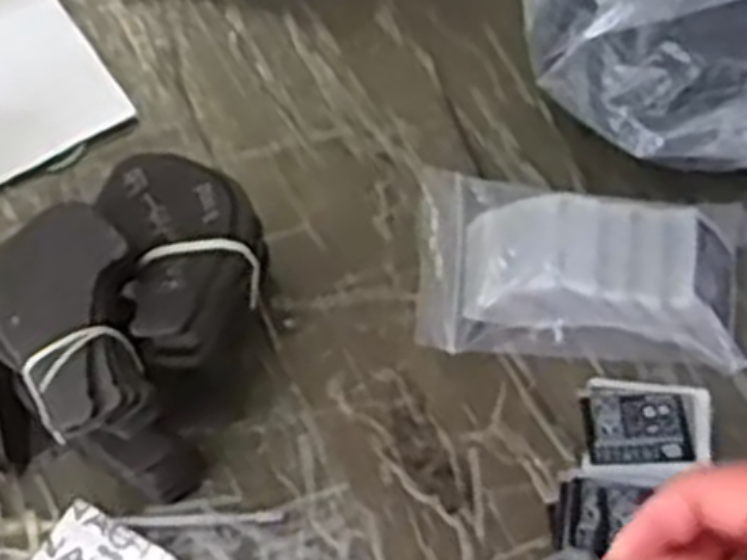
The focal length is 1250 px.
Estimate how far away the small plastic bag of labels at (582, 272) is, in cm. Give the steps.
Edges: (421, 260), (734, 283)
Actual span ≈ 13.4 cm
Span in pixels = sqrt((734 - 421)^2 + (283 - 260)^2) = 314 px
Depth = focal length * actual span / span in pixels = 1250 * 13.4 / 314 = 53.3 cm
